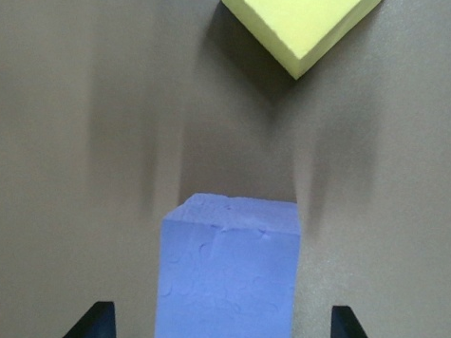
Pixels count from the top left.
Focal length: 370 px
1. Would shifting the blue block @ (x=228, y=250) a little to the right in the picture bring it closer to the yellow block @ (x=297, y=1) there? Return JSON.
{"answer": "yes"}
2. If x runs from the photo's left edge rightward, is the yellow block @ (x=297, y=1)'s x minus the blue block @ (x=228, y=250)'s x negative? Return JSON.
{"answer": "no"}
3. A scan reads the image's pixels row by row starting from the top. Which does it reach first, the blue block @ (x=228, y=250) or the yellow block @ (x=297, y=1)? Return JSON.
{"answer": "the yellow block"}
